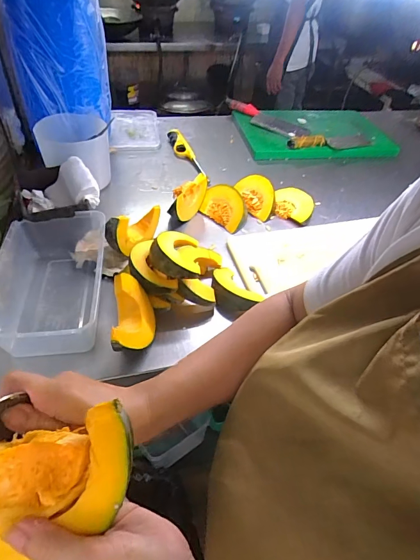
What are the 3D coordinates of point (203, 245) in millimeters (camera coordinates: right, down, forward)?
(-13, -73, 754)

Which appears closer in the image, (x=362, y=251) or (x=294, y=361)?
(x=294, y=361)

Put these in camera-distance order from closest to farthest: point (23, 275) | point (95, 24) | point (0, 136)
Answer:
point (23, 275) < point (95, 24) < point (0, 136)

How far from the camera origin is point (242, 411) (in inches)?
11.91

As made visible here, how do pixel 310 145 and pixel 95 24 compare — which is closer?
pixel 95 24

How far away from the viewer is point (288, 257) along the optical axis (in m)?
0.723

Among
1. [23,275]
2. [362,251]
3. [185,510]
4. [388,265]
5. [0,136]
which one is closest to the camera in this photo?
[388,265]

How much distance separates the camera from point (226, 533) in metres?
0.252

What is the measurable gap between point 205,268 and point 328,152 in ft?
2.119

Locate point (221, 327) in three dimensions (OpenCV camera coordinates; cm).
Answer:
(2.0, 7.8, 60.1)

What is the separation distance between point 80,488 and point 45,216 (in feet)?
1.727

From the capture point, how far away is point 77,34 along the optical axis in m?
0.769

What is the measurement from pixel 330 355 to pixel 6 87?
1015 mm

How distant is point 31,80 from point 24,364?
0.633m

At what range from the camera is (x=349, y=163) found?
109.6cm

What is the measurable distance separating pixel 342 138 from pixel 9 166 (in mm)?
1010

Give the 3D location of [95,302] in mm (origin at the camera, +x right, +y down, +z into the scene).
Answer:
(-161, 32, 510)

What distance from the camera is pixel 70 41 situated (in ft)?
2.527

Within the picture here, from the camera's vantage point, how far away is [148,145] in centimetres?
108.2

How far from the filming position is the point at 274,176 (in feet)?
3.305

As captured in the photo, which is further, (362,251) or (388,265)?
(362,251)

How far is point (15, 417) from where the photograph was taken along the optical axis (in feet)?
0.874

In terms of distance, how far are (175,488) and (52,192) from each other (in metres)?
0.658
